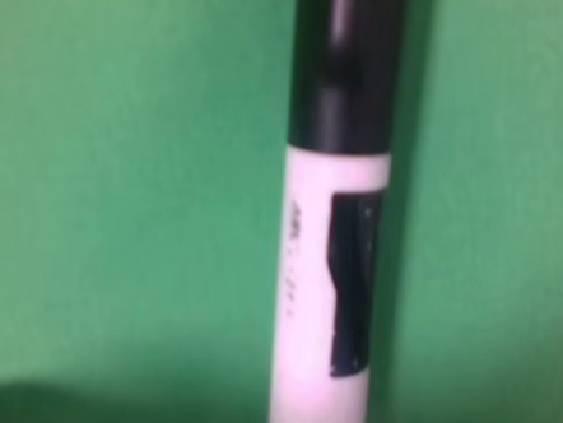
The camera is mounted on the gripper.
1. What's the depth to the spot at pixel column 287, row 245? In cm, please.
around 11.7 cm
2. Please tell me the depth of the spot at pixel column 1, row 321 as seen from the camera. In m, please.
around 0.131 m
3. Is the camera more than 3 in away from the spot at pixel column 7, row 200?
yes
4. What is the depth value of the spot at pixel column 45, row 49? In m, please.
around 0.120 m
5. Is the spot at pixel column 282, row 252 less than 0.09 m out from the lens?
no
